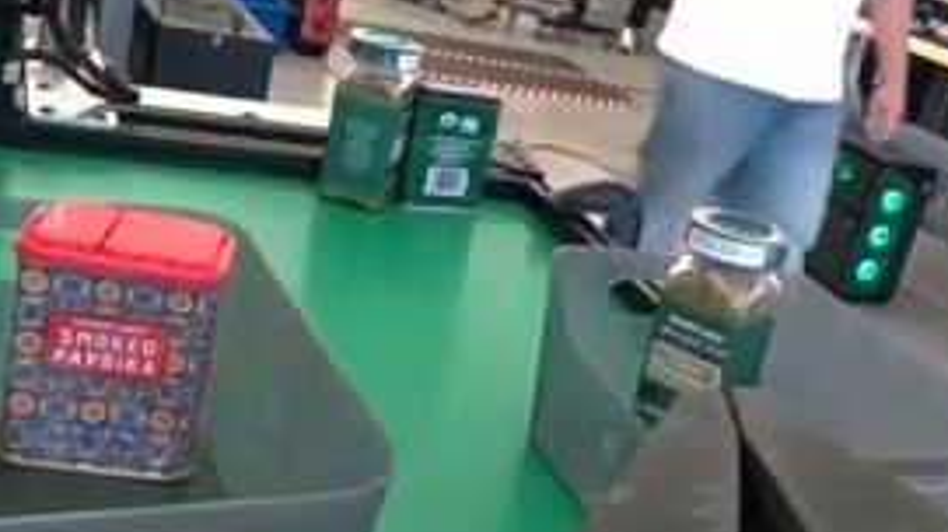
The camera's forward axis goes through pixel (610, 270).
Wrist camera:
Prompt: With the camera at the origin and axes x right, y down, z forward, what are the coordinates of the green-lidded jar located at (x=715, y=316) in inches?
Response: (1.9, 0.9, 19.3)

